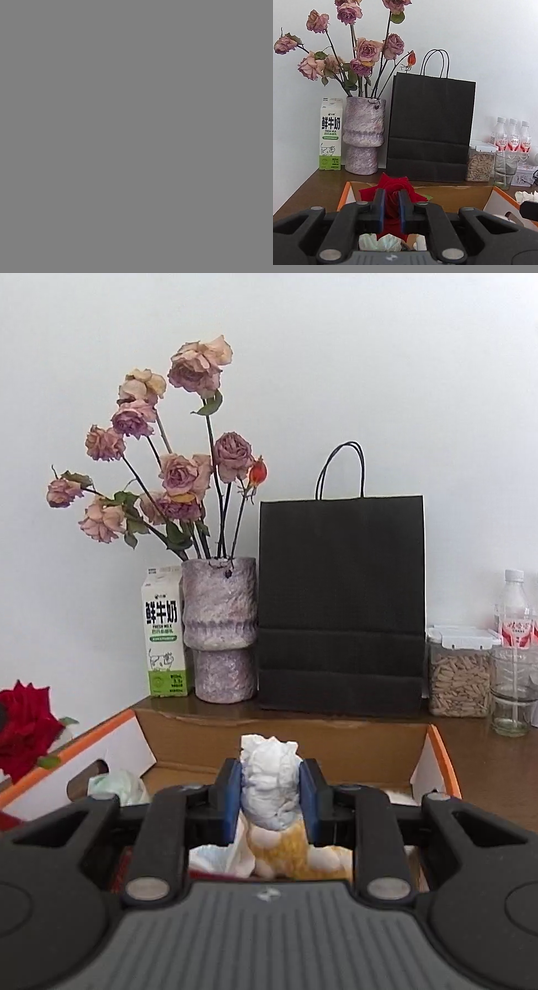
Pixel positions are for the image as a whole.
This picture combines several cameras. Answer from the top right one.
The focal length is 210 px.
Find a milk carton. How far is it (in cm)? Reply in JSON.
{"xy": [330, 134], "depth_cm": 64.5}
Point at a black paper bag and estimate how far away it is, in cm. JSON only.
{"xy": [430, 128], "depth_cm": 63.1}
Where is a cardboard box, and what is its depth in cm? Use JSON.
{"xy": [461, 195], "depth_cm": 43.5}
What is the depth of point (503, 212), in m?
0.376
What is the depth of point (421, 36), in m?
0.678
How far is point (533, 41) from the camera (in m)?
0.669
